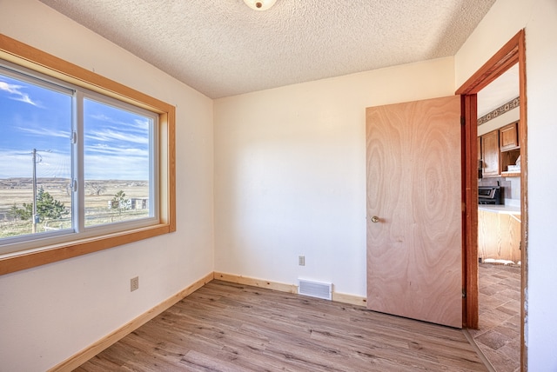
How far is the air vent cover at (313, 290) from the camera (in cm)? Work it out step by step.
Edges: (297, 286), (332, 292)
Real span ≈ 39.7 cm
Span in the image = √((332 − 297)² + (292 − 286)²) = 36 px
Focal length ≈ 220 px
Distance = focal length × real span ÷ span in the image = 220 × 39.7 ÷ 36 = 242.6 cm
